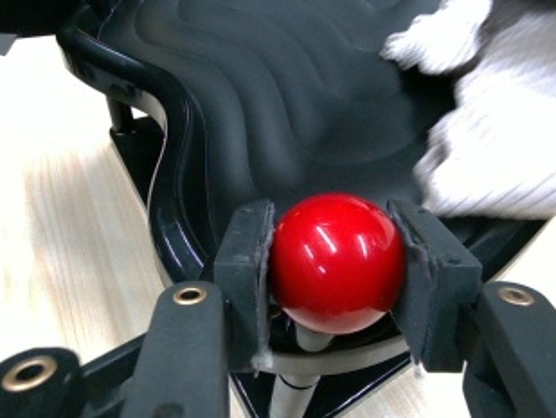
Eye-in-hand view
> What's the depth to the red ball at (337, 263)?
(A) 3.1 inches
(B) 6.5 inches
A
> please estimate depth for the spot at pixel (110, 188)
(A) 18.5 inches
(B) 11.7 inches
B
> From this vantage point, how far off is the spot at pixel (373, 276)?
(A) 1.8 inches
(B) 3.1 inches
B
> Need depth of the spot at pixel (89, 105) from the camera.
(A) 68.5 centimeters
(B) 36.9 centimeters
B
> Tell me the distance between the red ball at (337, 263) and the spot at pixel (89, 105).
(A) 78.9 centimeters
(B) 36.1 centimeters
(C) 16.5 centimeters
B
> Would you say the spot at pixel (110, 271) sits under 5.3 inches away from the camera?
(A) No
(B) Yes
A
